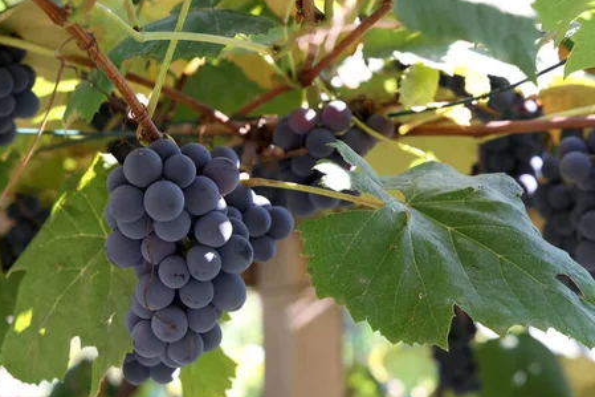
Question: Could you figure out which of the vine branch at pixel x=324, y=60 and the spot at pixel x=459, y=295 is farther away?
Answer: the vine branch at pixel x=324, y=60

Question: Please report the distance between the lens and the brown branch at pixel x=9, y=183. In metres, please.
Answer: 0.570m

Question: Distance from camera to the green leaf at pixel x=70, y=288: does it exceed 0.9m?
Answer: no

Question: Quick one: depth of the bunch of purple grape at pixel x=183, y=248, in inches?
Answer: 20.0in

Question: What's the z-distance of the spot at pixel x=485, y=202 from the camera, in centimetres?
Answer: 54.5cm

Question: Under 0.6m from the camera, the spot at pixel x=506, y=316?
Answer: yes

